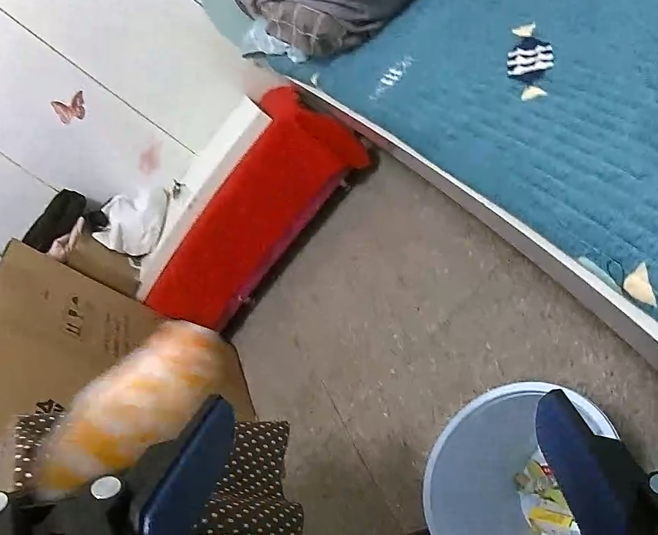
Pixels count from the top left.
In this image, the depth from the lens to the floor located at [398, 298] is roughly 102.3 cm.
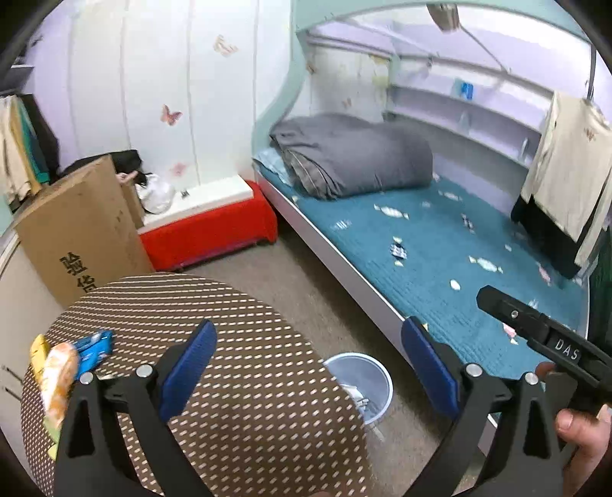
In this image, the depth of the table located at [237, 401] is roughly 20.5 cm.
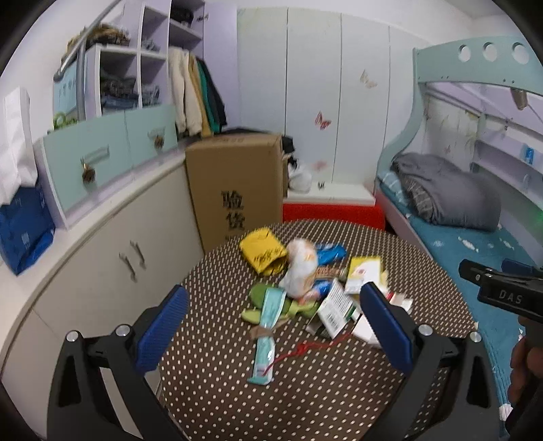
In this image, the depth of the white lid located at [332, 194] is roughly 142.8 cm.
